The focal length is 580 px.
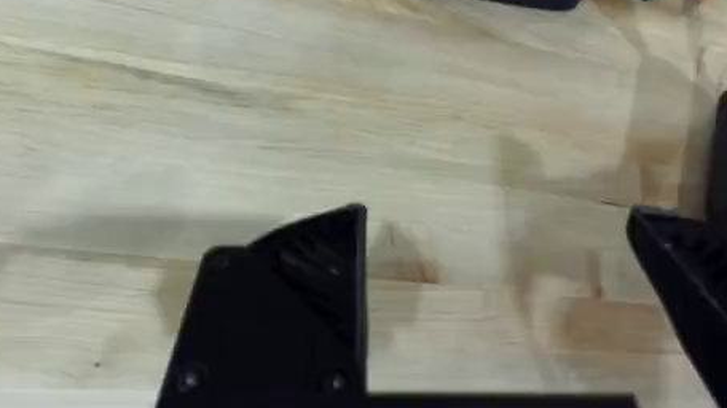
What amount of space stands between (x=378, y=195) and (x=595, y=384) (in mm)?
259

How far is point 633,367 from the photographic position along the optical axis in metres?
0.531

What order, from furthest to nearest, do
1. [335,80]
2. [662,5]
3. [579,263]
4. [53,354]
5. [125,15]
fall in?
[662,5]
[579,263]
[335,80]
[125,15]
[53,354]

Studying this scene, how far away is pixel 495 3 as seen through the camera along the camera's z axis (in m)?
0.537

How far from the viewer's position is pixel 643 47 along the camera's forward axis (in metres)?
0.588

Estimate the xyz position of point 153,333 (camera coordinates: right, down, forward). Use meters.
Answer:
(-0.146, 0.091, 0.408)

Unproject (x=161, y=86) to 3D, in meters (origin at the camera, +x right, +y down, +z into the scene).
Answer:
(-0.150, -0.087, 0.432)

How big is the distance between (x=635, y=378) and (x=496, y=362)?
0.144 metres

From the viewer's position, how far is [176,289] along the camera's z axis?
1.368 ft

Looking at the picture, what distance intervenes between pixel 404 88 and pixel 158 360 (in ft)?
0.943

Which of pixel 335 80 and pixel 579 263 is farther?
pixel 579 263

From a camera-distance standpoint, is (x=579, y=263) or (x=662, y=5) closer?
(x=579, y=263)

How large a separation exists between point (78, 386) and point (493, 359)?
0.314 metres

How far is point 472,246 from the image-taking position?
496 millimetres

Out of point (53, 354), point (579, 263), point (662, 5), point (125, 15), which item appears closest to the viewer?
point (53, 354)

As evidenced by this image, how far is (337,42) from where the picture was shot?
48.2 centimetres

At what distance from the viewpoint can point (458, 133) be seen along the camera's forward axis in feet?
1.662

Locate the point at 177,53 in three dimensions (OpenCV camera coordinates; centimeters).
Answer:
(-14.1, -11.4, 44.0)

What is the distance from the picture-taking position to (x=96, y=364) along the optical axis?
39.4 centimetres

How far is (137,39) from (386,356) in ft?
1.007

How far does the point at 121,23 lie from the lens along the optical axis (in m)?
0.429

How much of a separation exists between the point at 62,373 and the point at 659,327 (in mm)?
502

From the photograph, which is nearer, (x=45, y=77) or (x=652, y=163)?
(x=45, y=77)
